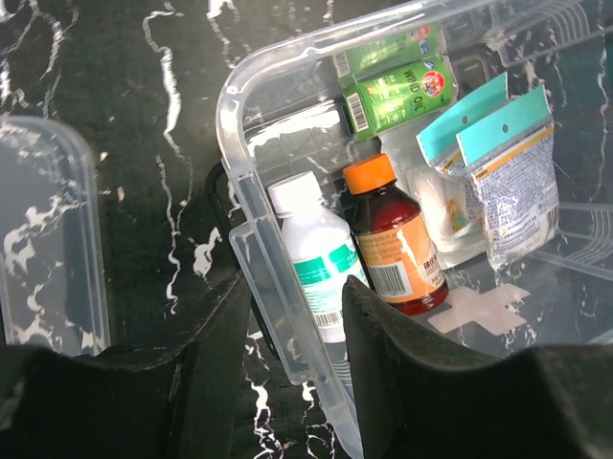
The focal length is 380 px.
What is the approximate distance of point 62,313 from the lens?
0.229 meters

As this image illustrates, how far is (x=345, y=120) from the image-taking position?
239 mm

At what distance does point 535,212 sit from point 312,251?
15.1 cm

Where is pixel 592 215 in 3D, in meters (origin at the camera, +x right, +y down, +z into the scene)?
(0.237, -0.013, 0.300)

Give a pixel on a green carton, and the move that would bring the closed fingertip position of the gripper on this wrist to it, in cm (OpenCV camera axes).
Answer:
(397, 91), offset (5.9, -10.1, 6.7)

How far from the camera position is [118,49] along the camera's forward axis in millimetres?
214

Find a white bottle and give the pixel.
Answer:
(321, 258)

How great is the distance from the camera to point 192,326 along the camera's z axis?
0.088 meters

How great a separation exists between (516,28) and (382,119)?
13.9cm

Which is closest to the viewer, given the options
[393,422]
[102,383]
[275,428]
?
[102,383]

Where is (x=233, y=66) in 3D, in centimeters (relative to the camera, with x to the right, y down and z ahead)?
(-4.0, -10.1, 22.8)

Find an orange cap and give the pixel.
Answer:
[370,174]

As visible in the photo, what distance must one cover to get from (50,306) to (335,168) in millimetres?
197

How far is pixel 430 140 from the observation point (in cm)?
21.7

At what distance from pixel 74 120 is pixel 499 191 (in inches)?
9.96

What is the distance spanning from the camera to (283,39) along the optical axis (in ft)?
0.761

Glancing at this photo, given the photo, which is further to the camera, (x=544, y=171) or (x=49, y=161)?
(x=544, y=171)

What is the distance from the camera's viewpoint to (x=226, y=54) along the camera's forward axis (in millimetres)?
226

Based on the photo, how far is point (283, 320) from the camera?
16.2 centimetres

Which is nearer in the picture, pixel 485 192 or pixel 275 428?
pixel 485 192
